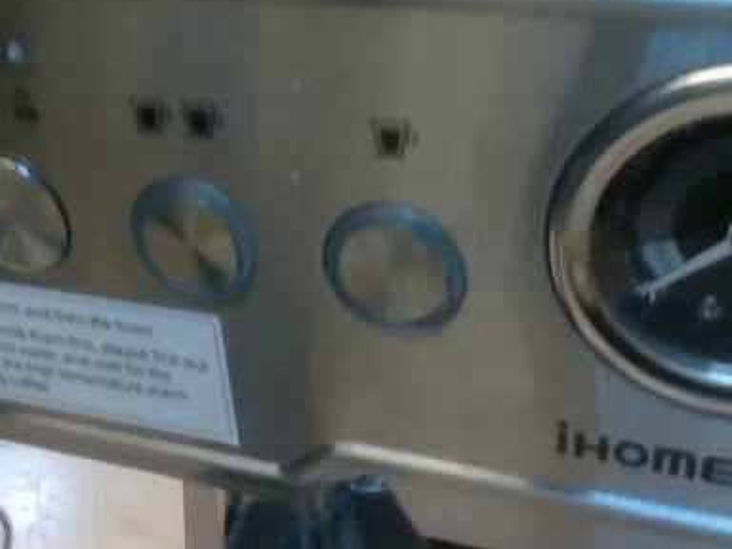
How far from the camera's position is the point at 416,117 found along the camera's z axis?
14.4 cm

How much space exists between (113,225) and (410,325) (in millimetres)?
46

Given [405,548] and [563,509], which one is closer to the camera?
[405,548]

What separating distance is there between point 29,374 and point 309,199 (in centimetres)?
6.6

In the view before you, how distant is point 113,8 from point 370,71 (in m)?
0.04

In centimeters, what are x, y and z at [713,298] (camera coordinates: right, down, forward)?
(4.3, 0.3, 14.6)

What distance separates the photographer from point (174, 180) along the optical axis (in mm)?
160

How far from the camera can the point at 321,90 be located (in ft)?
0.48

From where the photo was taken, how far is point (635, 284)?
148mm

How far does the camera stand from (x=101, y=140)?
0.528 ft

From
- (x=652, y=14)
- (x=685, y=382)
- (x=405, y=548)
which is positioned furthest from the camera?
(x=685, y=382)

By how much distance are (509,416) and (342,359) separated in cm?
2.5

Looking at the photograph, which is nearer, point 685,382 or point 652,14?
point 652,14

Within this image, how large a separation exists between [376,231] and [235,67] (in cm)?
2.8

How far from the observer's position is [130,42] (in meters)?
0.15

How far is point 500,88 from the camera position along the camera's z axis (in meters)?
0.14

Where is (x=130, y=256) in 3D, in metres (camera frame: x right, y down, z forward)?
(-0.035, -0.003, 0.170)

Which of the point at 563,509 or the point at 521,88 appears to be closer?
the point at 521,88

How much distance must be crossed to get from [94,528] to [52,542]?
1.9cm

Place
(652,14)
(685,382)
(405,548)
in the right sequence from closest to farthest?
(405,548)
(652,14)
(685,382)

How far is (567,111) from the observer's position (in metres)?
0.14

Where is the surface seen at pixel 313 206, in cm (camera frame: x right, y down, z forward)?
(-0.7, -0.9, 15.5)

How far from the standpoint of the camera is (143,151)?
16.0 cm
